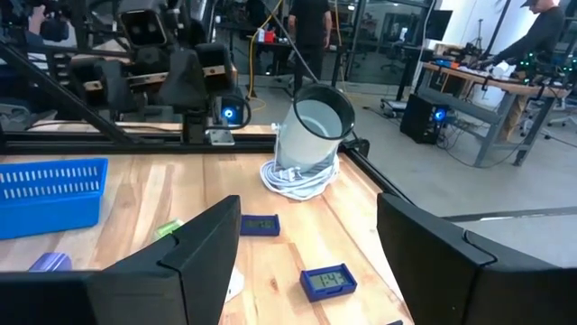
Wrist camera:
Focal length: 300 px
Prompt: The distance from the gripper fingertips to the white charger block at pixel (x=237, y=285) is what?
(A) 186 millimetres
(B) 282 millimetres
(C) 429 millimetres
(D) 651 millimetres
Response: B

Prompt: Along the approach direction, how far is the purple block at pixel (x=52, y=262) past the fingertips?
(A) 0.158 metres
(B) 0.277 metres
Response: A

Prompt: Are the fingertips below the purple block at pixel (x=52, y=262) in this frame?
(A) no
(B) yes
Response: A

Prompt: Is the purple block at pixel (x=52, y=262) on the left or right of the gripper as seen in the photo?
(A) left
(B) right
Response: A

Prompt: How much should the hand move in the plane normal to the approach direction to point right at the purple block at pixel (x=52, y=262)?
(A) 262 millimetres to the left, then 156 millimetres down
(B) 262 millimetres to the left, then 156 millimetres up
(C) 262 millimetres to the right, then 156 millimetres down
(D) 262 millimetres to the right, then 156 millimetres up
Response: A

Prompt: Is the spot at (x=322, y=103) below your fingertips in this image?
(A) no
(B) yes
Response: A

